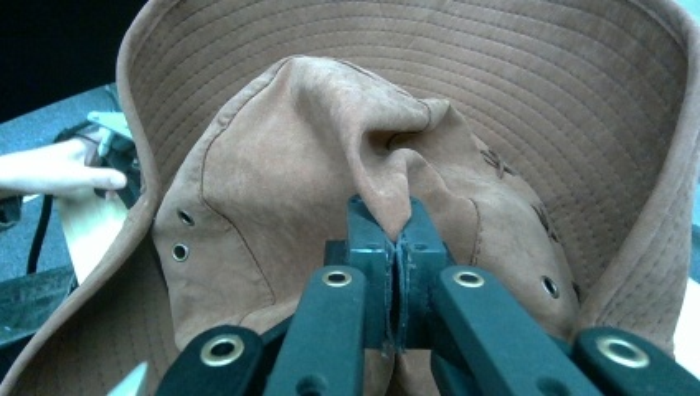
is point <56, 106> closer than 200 centimetres to the camera Yes.
What's the distance from my viewpoint to point <101, 236>? 46.6 centimetres.
From the viewpoint of this shot, is point <118, 183> under 60 centimetres away? Yes.
